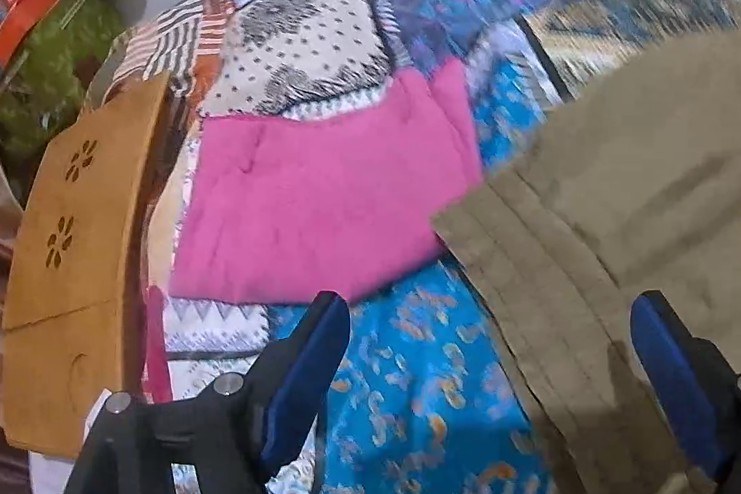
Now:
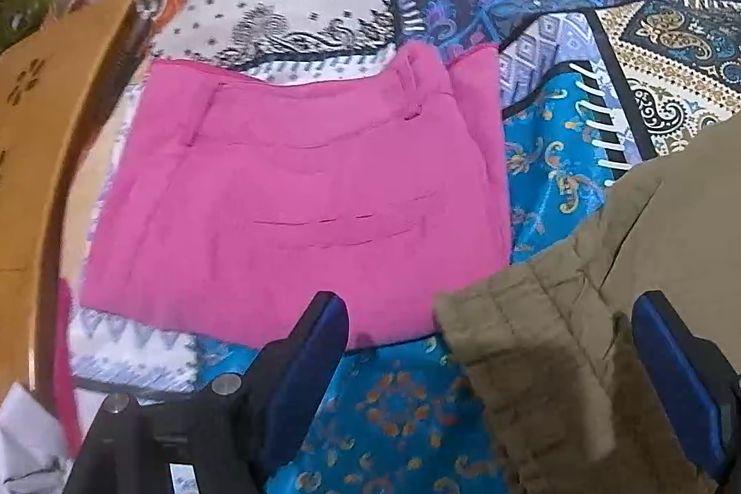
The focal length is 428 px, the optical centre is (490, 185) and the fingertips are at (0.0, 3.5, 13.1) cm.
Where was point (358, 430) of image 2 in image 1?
[393, 339]
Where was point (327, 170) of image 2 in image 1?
[352, 170]
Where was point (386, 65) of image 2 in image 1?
[388, 92]
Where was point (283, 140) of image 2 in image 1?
[317, 156]
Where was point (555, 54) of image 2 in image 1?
[496, 52]
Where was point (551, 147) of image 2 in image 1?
[500, 114]
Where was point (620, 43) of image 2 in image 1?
[542, 33]
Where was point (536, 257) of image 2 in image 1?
[492, 178]
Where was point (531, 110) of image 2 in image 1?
[487, 94]
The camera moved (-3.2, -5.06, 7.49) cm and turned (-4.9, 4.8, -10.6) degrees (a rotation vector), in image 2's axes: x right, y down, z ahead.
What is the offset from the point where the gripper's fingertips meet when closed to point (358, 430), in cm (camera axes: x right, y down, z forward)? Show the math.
Same point in image 1: (393, 339)
Lens distortion: too large to triangulate
Depth by eye ~ 16.0 cm
Right of the camera ~ -5.8 cm
Down from the camera ~ 10.8 cm
Offset = (right, down, depth) - fingertips = (-5.8, 10.8, 16.0) - (0.0, 3.5, 13.1) = (-5.8, 7.3, 2.9) cm
Between the fingers? no
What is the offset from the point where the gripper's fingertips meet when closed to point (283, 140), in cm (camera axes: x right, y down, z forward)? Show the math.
Same point in image 1: (317, 156)
Lens distortion: large, but it mostly cancels out here
Corrected for the turn = (317, 156) rotated by (4.9, -4.8, 10.6) degrees = (284, 81)
Shift in y = 81 - 140 = -59 px
Pixels from centre = 81 - 185 = -104 px
Depth = (focal length * move down - pixels from centre * move ahead) / shift = (428 * (-5.06) - (-104) * 7.49) / (-59) = (-2165.68 - (-778.96)) / (-59) = -1386.72 / (-59) = 23.5 cm
Right of the camera ~ -12.4 cm
Down from the camera ~ -2.8 cm
Offset = (right, down, depth) - fingertips = (-12.4, -2.8, 23.5) - (0.0, 3.5, 13.1) = (-12.4, -6.3, 10.4) cm
Between the fingers? no
